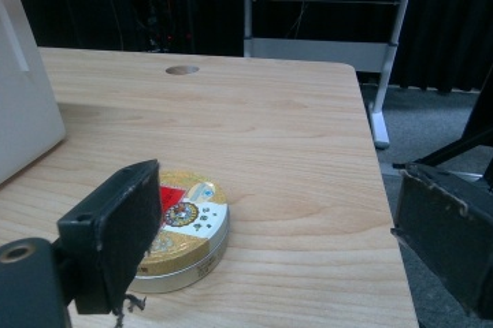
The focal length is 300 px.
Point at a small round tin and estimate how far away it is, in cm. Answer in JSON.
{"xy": [184, 256], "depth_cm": 13.5}
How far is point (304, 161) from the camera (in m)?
0.237
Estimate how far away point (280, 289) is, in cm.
14.5
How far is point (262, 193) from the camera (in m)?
0.205
